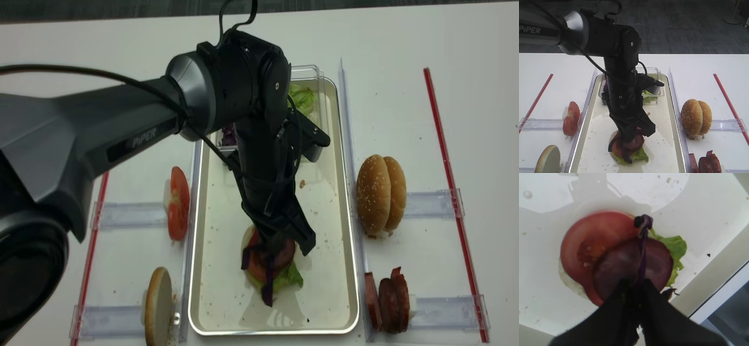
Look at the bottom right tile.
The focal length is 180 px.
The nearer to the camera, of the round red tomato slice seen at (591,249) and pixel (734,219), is the round red tomato slice seen at (591,249).
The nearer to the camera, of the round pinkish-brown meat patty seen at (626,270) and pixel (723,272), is the round pinkish-brown meat patty seen at (626,270).
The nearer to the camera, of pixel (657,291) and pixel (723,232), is pixel (657,291).
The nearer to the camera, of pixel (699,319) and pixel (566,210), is pixel (566,210).
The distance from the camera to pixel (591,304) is 0.182m.
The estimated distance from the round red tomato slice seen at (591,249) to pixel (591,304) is 0.083m.
